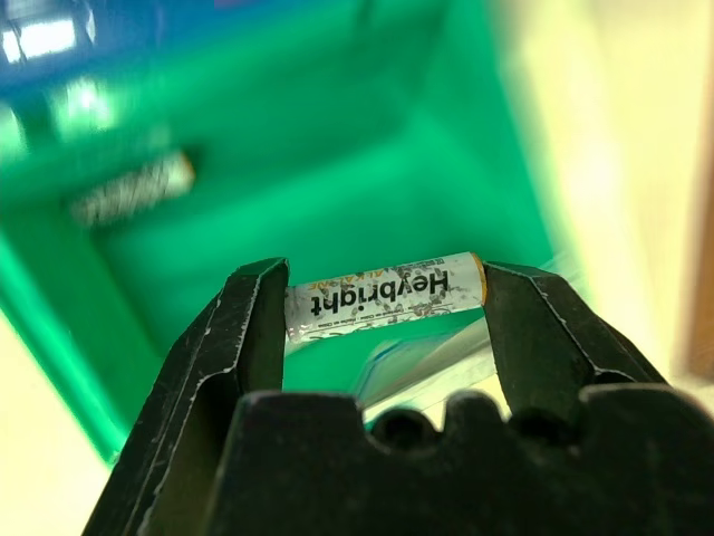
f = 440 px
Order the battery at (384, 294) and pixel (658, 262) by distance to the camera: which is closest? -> the battery at (384, 294)
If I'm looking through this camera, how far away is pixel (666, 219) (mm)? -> 231mm
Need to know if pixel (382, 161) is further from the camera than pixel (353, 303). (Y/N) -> Y
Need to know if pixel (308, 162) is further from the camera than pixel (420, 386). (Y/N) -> Y
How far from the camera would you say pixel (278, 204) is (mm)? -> 181mm
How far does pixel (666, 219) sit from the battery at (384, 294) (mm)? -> 204mm
